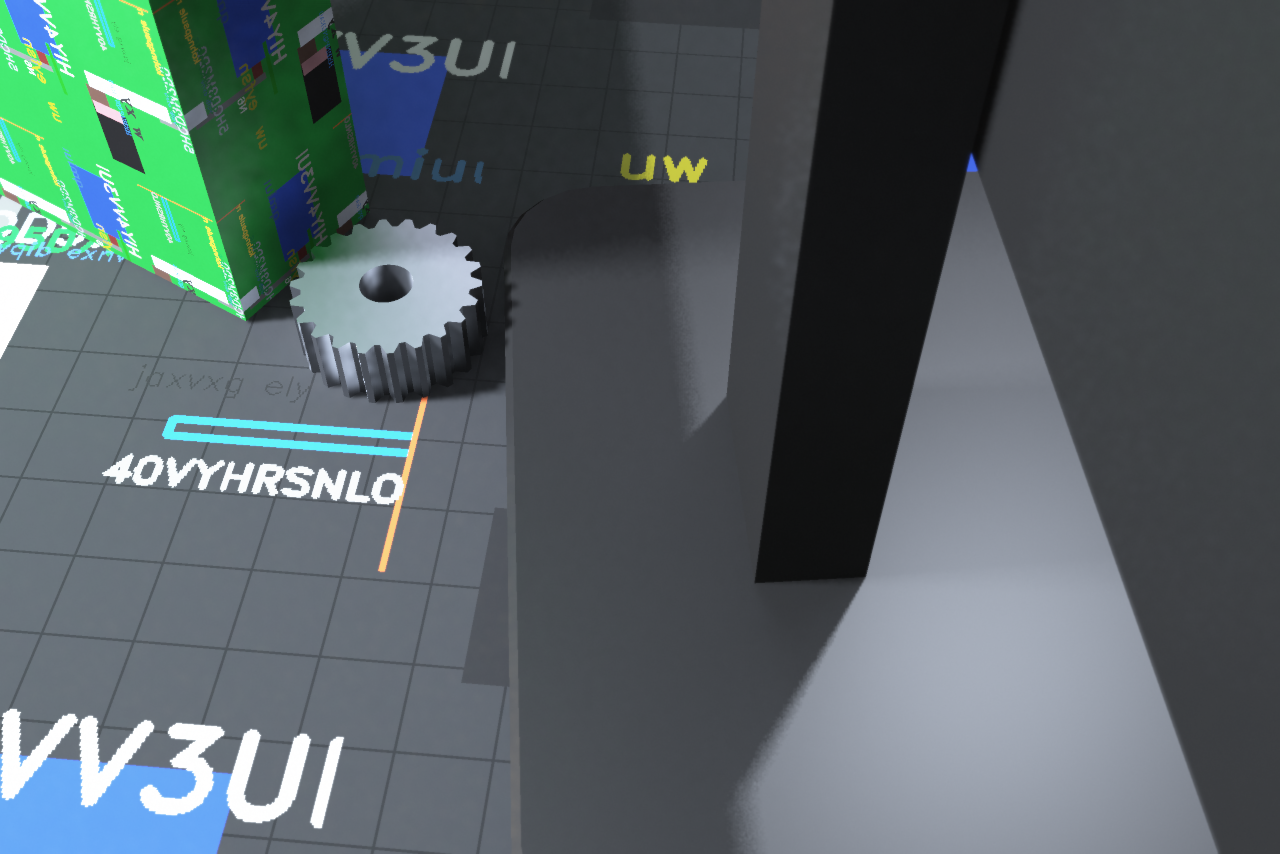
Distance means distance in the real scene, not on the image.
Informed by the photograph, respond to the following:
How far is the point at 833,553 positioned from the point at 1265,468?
6.61 inches

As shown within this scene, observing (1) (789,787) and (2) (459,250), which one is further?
(2) (459,250)

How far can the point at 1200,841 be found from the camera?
0.870 ft

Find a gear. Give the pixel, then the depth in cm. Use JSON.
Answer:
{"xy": [395, 331], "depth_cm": 33.8}

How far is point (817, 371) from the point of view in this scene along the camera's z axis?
0.249 m

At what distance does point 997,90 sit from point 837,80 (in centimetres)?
2.4

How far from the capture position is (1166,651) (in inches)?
6.05

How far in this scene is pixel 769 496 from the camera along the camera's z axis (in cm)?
27.7

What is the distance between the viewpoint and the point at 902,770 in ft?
0.899

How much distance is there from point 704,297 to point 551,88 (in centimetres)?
11.3

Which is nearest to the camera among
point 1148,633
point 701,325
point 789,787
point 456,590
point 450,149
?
point 1148,633

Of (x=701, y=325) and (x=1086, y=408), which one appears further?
(x=701, y=325)

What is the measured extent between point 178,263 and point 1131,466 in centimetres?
27.6

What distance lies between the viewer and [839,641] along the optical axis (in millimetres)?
293

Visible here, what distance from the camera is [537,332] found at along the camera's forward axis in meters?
0.350

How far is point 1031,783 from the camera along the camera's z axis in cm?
27.2

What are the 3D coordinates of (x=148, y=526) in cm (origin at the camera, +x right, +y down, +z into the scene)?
(-11.6, 2.4, 32.2)

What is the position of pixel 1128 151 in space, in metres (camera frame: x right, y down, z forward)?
(0.056, -0.032, 0.157)
